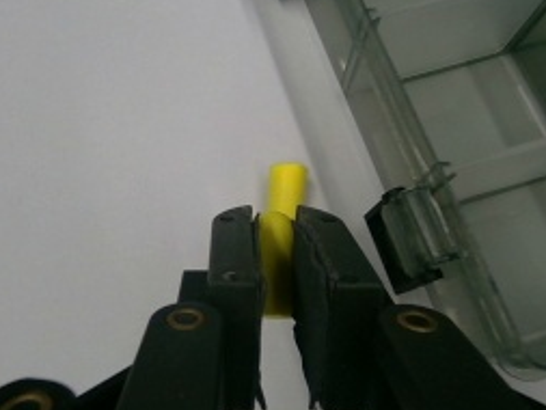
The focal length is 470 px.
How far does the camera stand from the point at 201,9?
18.2 cm

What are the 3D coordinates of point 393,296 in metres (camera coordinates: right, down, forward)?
(0.037, 0.029, 0.150)

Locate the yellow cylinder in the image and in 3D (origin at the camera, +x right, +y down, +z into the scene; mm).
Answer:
(285, 195), at (4, -3, 149)

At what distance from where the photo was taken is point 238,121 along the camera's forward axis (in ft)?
0.550

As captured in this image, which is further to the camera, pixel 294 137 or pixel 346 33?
pixel 294 137

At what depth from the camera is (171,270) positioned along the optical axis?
0.150 m

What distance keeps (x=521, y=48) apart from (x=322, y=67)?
0.068m

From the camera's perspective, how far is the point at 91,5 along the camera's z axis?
18.1 centimetres

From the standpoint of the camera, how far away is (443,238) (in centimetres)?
12.1

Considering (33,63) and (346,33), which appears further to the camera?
(33,63)

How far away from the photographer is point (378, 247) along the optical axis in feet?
0.490

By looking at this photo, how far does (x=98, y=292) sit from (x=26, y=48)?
0.101m

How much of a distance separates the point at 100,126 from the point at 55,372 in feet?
0.278

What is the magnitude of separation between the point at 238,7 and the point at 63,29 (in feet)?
0.227

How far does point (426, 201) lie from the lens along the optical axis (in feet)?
0.408

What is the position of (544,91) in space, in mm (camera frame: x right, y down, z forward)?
(91, -38, 168)

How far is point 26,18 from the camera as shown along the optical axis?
177 mm
